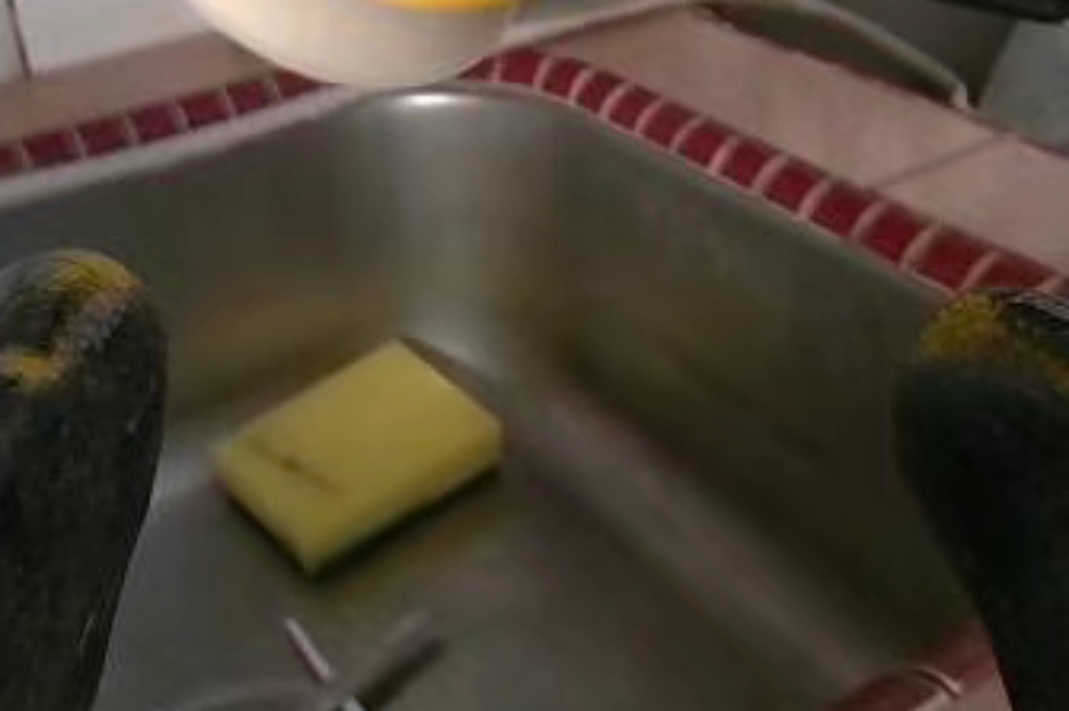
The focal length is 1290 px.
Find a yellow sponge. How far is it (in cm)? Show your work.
Location: (384, 435)
Edge pixels: (253, 515), (459, 393)
Span in the image = sqrt((459 - 253)^2 + (515 - 393)^2) = 239 px
True span: about 9.4 cm
Distance from the camera = focal length * true span / span in the image = 1290 * 9.4 / 239 = 50.7 cm
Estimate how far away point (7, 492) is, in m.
0.069
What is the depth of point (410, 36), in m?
0.269
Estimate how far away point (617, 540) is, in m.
0.473
